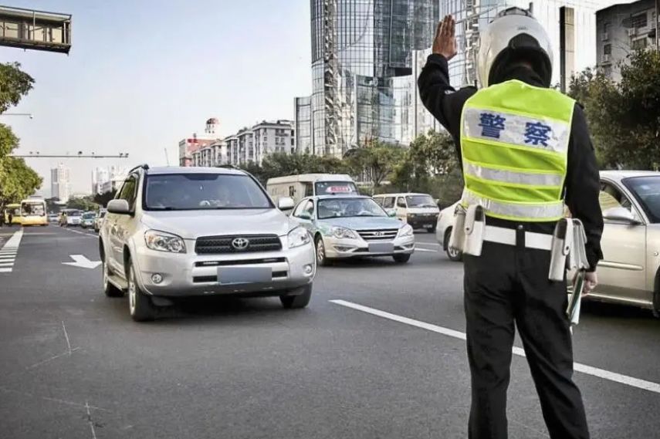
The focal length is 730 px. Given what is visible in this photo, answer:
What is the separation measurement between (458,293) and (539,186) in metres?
6.92

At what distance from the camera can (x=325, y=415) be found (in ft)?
13.7

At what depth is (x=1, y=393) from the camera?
4770 mm

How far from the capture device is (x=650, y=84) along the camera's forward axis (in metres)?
23.2

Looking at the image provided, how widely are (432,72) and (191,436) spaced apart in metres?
2.23

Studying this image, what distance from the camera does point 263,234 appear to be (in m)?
7.49

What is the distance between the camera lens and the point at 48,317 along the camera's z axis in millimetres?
8109

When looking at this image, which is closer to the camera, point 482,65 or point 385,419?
point 482,65

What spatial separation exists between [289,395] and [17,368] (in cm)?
229

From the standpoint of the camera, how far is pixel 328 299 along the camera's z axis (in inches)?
357

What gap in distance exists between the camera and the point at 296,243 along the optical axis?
776 centimetres

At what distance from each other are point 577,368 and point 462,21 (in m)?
78.0

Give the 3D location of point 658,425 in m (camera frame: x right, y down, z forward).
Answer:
(1.76, 1.10, 3.93)

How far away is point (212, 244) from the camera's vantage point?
731 centimetres

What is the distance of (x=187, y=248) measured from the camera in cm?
725

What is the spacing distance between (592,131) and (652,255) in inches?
835

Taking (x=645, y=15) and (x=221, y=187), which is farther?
(x=645, y=15)

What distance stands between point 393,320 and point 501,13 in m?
4.59

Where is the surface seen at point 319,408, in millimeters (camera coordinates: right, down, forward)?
(-59, 1110, 4309)

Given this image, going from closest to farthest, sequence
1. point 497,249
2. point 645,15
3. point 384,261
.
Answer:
1. point 497,249
2. point 384,261
3. point 645,15

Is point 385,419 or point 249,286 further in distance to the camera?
point 249,286

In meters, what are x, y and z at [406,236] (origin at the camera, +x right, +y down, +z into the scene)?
(1.43, 0.32, 13.74)

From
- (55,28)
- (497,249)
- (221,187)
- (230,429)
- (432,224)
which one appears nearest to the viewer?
(497,249)
